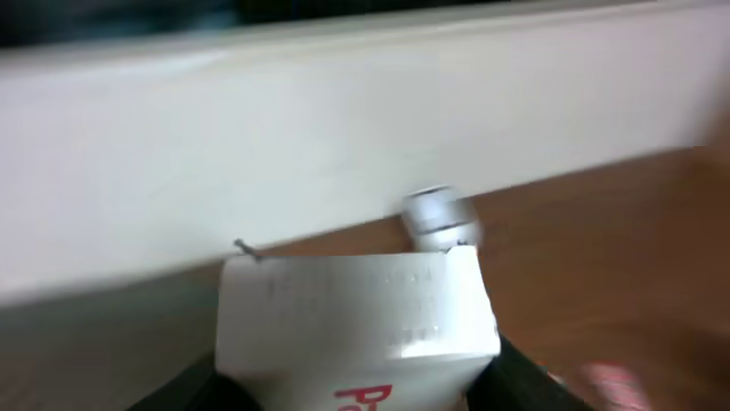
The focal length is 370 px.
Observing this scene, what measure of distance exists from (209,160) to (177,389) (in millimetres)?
566

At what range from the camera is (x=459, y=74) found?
604mm

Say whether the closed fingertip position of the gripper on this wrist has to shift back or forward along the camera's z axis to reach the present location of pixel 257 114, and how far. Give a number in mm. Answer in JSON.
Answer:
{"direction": "forward", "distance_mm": 454}

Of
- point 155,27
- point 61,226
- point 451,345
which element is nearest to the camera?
point 451,345

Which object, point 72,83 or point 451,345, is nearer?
point 451,345

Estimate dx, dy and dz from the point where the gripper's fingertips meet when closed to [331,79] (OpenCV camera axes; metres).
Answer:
(-0.053, -0.221, 0.454)

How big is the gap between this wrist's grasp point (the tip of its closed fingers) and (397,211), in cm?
67.3

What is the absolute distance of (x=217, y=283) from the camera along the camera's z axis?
65.1cm

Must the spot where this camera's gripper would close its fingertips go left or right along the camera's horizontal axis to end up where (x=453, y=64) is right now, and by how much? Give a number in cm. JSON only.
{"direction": "right", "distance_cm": 13.8}

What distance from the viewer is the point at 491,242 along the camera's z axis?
2.359 feet

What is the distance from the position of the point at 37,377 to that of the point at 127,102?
41.7cm

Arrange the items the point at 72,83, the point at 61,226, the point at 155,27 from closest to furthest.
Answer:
the point at 72,83 → the point at 155,27 → the point at 61,226

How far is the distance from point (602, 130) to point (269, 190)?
27.73 inches

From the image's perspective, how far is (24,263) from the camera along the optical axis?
0.588 m

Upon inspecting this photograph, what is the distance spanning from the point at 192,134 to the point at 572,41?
2.087ft

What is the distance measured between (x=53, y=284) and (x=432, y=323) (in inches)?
31.19

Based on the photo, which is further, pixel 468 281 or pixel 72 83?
pixel 72 83

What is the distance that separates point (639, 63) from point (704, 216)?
35.6 centimetres

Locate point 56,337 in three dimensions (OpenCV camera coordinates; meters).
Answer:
(-0.487, 0.206, 0.574)

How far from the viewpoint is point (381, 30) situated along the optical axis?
53.2 centimetres

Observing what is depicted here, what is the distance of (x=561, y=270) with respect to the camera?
669 millimetres

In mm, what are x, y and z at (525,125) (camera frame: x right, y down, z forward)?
(304, -156, 712)

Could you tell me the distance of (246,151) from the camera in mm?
582

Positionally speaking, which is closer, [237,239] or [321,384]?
[321,384]

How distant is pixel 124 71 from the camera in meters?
0.468

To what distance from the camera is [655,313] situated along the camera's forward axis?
23.70 inches

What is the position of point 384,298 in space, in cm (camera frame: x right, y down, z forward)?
(0.3, 1.8, 7.2)
